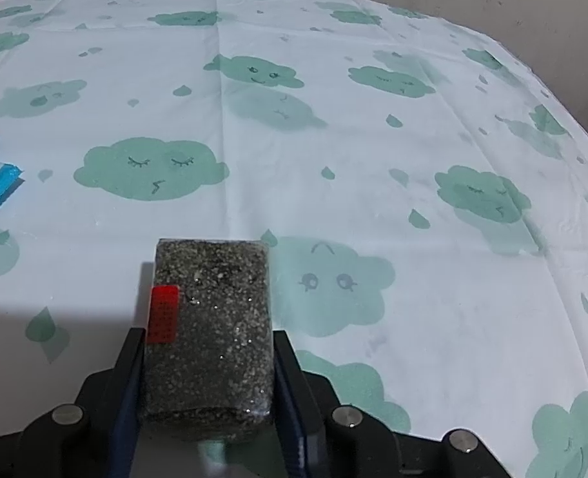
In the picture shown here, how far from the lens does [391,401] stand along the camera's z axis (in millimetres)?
127

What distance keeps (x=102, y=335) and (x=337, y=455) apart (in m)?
0.09

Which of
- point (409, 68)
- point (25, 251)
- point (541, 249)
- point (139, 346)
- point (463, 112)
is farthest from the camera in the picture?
point (409, 68)

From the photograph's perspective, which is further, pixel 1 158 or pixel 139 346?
pixel 1 158

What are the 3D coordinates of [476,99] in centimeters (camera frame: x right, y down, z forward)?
(16.1, -11.5, 30.0)

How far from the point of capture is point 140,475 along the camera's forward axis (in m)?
0.10

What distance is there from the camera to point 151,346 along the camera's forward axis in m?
0.10

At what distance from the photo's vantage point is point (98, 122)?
19.0 cm

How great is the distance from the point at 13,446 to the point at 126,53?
0.885 ft

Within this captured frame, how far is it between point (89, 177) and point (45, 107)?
0.08m

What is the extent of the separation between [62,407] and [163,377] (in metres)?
0.03

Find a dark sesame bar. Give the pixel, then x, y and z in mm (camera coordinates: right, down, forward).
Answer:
(210, 332), at (-21, 25, 101)

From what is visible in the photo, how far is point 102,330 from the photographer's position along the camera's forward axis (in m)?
0.12

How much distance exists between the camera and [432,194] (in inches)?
7.93

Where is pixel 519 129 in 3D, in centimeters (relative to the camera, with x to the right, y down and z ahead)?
(19.3, -8.7, 28.5)

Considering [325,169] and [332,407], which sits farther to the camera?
[325,169]

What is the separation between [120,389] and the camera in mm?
79

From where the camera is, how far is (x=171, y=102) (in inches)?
8.36
